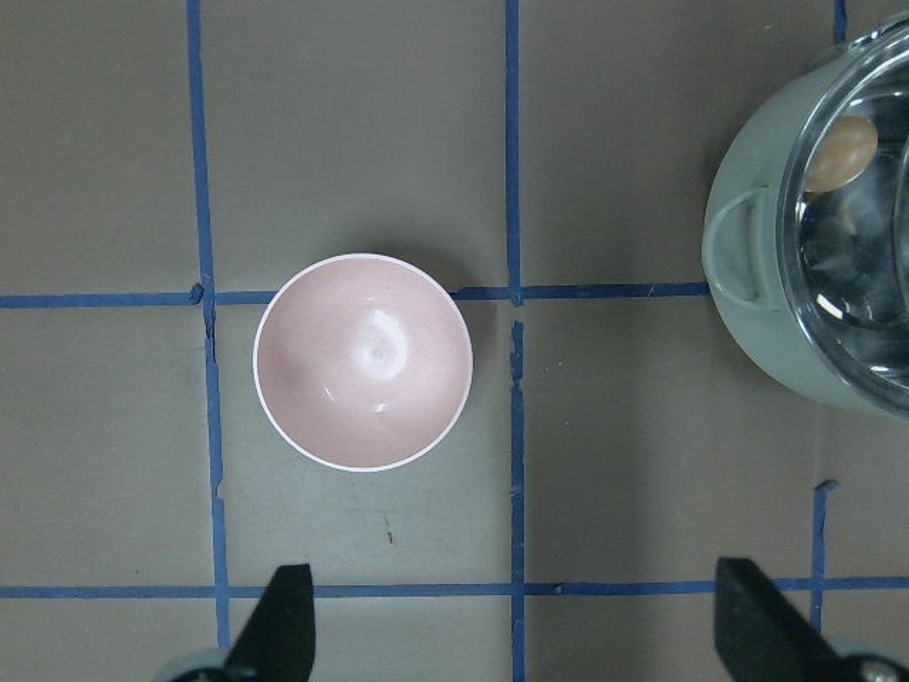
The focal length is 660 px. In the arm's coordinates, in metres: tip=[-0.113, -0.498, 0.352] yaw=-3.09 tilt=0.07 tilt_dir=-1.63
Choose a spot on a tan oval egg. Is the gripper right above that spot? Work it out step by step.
Tan oval egg: at (847, 149)
Going straight down, the gripper lands at: (475, 395)
Error right in the picture: about 0.245 m
Error up in the picture: about 0.166 m
Picture right, in the arm's axes = (cos(yaw), sin(yaw)) = (cos(-3.09), sin(-3.09)) = (-0.999, -0.052)
Picture up, in the arm's axes = (-sin(yaw), cos(yaw)) = (0.052, -0.999)
Move = error right * picture right + error up * picture up = 0.245 * (-0.999, -0.052) + 0.166 * (0.052, -0.999) = (-0.236, -0.179) m
Goal = tip + move = (-0.113, -0.498) + (-0.236, -0.179) = (-0.349, -0.677) m
Length of the move = sqrt((-0.236)^2 + (-0.179)^2) = 0.296 m
Lined up (within 0.02 m)? 0.296 >= 0.02, so no
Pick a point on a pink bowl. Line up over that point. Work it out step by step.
Pink bowl: at (364, 361)
Going straight down, the gripper lands at: (475, 395)
Error right in the picture: about -0.085 m
Error up in the picture: about 0.029 m
Picture right, in the arm's axes = (cos(yaw), sin(yaw)) = (cos(-3.09), sin(-3.09)) = (-0.999, -0.052)
Picture up, in the arm's axes = (-sin(yaw), cos(yaw)) = (0.052, -0.999)
Move = error right * picture right + error up * picture up = -0.085 * (-0.999, -0.052) + 0.029 * (0.052, -0.999) = (0.086, -0.025) m
Goal = tip + move = (-0.113, -0.498) + (0.086, -0.025) = (-0.027, -0.523) m
Length of the move = sqrt(0.086^2 + (-0.025)^2) = 0.090 m
Lined up already (within 0.02 m)? 0.090 >= 0.02, so no
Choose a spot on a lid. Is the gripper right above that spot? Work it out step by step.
Lid: at (844, 198)
Going straight down, the gripper lands at: (475, 395)
Error right in the picture: about 0.262 m
Error up in the picture: about 0.140 m
Picture right, in the arm's axes = (cos(yaw), sin(yaw)) = (cos(-3.09), sin(-3.09)) = (-0.999, -0.052)
Picture up, in the arm's axes = (-sin(yaw), cos(yaw)) = (0.052, -0.999)
Move = error right * picture right + error up * picture up = 0.262 * (-0.999, -0.052) + 0.140 * (0.052, -0.999) = (-0.254, -0.153) m
Goal = tip + move = (-0.113, -0.498) + (-0.254, -0.153) = (-0.367, -0.651) m
Length of the move = sqrt((-0.254)^2 + (-0.153)^2) = 0.297 m
Lined up (within 0.02 m)? 0.297 >= 0.02, so no
